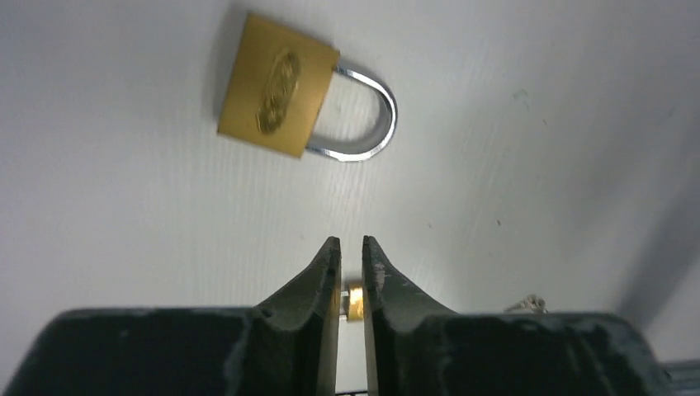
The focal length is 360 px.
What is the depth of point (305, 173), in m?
0.233
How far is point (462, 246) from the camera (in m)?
0.291
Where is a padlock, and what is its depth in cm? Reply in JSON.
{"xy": [285, 66], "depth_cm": 18.6}
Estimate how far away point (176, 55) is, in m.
0.186
